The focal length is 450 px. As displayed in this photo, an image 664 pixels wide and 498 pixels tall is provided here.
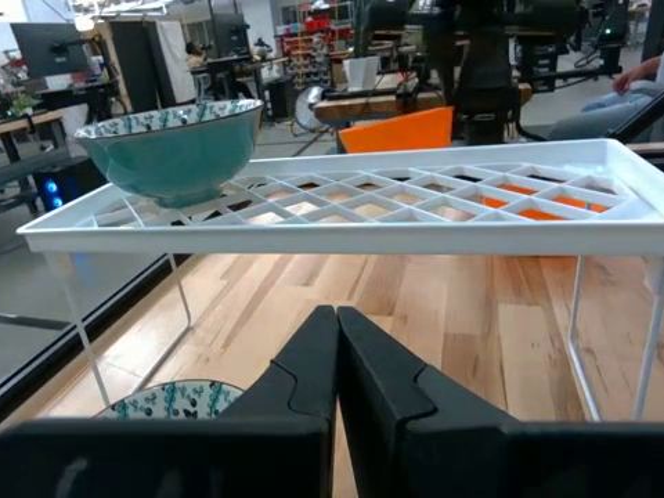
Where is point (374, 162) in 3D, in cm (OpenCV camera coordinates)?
(2.9, -6.1, 32.2)

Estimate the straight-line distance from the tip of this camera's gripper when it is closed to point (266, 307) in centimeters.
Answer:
31.7

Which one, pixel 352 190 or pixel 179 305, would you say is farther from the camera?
pixel 179 305

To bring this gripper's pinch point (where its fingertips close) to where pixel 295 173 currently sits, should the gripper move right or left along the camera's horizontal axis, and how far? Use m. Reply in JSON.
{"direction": "left", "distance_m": 0.030}

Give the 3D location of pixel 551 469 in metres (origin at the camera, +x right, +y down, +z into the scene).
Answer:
(0.018, 0.018, 0.037)

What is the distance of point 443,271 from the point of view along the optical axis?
1.462ft

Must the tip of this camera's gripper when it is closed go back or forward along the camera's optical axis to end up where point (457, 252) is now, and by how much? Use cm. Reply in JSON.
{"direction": "forward", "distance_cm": 9.8}

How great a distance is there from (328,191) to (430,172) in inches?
2.86

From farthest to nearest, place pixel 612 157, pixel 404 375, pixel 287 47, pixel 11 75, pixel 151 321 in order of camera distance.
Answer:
pixel 287 47 → pixel 11 75 → pixel 151 321 → pixel 612 157 → pixel 404 375

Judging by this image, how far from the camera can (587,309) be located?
37.1cm

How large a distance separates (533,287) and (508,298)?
29 mm

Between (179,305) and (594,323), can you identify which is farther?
(179,305)

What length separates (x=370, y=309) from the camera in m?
0.402

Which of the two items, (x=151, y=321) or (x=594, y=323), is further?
(x=151, y=321)

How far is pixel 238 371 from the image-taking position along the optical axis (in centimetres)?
34.4

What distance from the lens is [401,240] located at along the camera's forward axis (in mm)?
211

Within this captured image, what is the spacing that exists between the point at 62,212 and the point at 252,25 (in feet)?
13.447

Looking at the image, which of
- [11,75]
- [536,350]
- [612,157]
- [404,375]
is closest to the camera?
[404,375]

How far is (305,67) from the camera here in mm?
3545

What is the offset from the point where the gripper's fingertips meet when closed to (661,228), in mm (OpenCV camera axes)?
(124, -28, 69)

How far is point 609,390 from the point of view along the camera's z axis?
0.295 meters

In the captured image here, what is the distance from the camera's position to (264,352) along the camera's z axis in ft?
1.187

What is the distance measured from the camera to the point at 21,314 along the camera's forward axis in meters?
2.039

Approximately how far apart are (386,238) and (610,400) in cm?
19.4

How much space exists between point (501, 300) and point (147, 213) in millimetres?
295

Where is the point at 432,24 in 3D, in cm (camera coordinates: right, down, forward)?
(9.5, -21.5, 43.5)

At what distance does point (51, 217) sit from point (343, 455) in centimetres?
23.0
